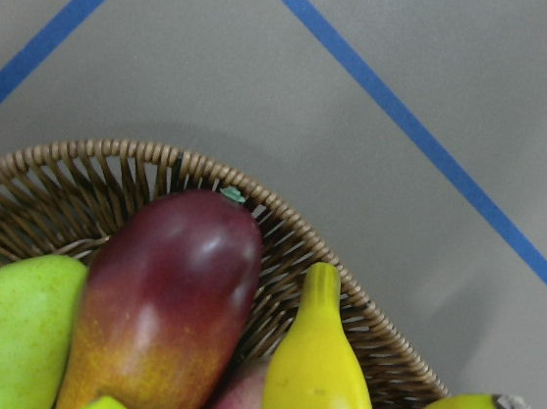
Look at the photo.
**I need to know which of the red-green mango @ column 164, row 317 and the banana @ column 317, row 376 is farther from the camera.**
The red-green mango.

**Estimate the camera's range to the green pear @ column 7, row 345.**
15.8 centimetres.

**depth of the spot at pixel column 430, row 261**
25.0 centimetres.

